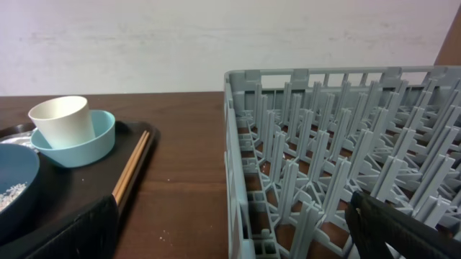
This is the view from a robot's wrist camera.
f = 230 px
If the gripper moves left in the camera's view, relative to the white cup located at (60, 108) is it heading away from it or toward it?
Answer: toward it
Would you need to add to the bowl located at (77, 155)'s x-coordinate to reach the centre's x?
Answer: yes
Which vertical line of a 3x3 composition grid lies closer to the white cup located at (60, 108): right or left?
Answer: left
